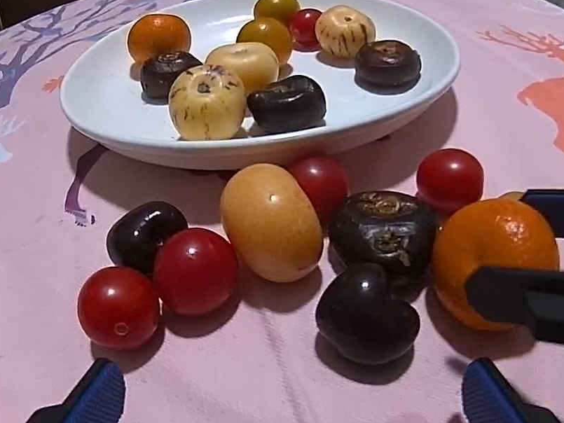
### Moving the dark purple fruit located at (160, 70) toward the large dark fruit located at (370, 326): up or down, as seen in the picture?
down

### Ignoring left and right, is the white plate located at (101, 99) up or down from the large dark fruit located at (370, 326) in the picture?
up

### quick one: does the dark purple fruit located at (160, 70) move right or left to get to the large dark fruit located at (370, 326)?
right

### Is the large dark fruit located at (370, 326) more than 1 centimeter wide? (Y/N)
Y

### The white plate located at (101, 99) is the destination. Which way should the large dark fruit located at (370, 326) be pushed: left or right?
left

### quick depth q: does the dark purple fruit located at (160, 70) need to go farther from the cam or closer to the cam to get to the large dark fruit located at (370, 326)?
closer

